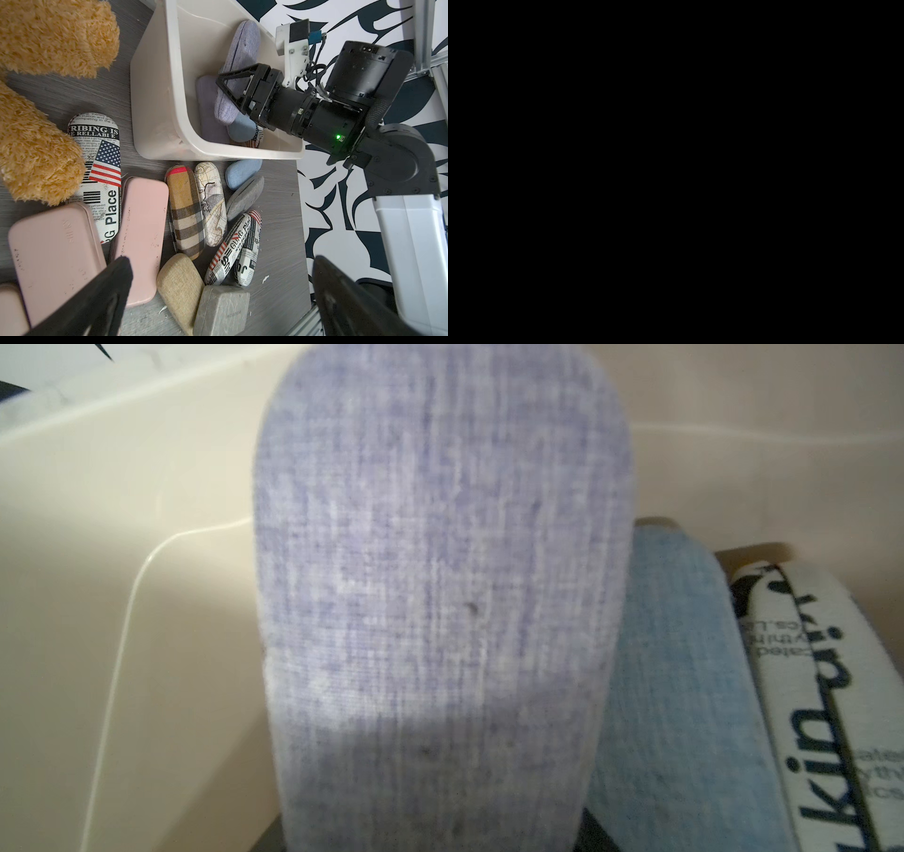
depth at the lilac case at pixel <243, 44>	29.6 centimetres
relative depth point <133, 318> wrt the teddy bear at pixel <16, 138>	11.4 centimetres
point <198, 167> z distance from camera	36.6 centimetres
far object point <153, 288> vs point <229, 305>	point <229, 305>
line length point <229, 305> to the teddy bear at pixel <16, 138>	35.9 centimetres
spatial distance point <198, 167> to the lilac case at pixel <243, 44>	21.3 centimetres
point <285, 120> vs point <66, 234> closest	point <66, 234>
